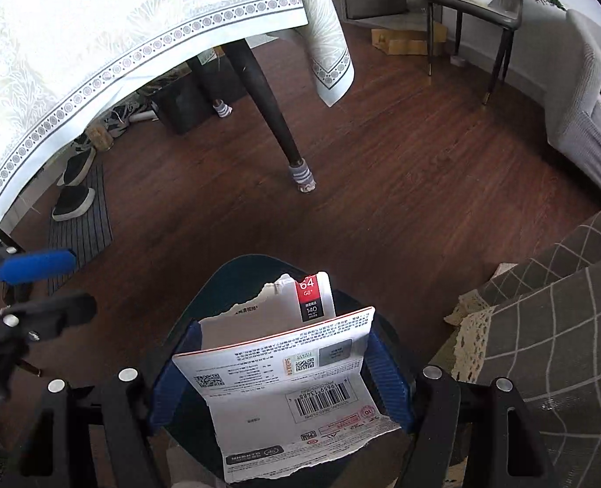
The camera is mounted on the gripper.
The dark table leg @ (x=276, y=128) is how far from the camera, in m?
Around 0.520 m.

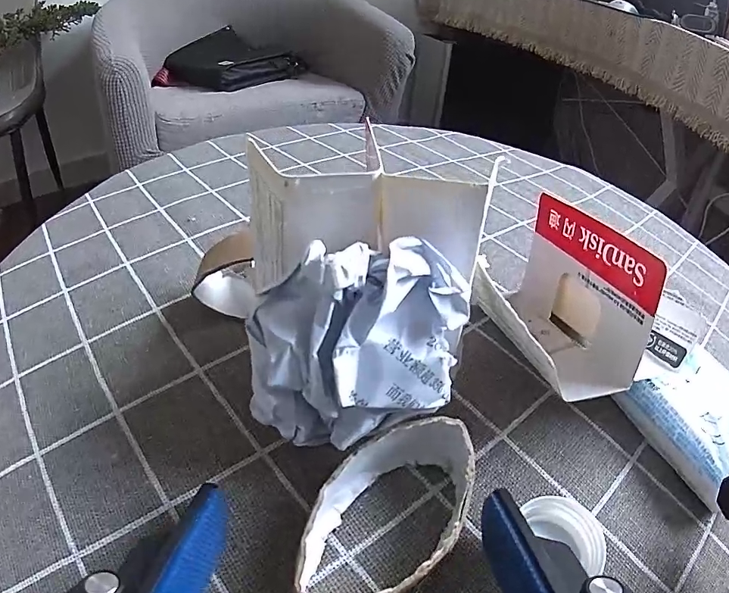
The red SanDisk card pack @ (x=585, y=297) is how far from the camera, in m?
Around 0.152 m.

